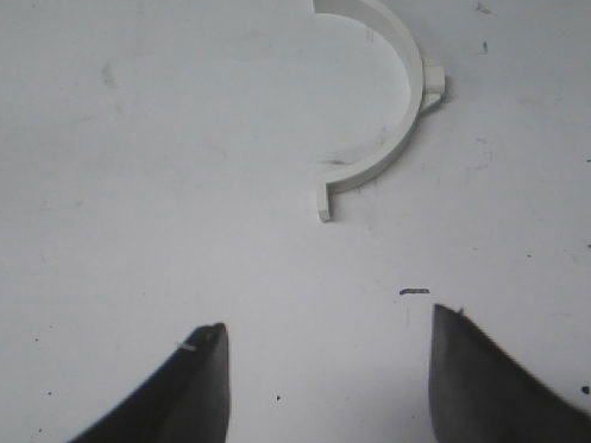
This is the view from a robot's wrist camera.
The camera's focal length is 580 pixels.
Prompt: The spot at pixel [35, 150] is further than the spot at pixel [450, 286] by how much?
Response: roughly 5 cm

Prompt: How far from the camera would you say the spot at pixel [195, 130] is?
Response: roughly 34 cm

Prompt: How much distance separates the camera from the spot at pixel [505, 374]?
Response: roughly 9 cm

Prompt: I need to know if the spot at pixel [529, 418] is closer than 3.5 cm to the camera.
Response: no

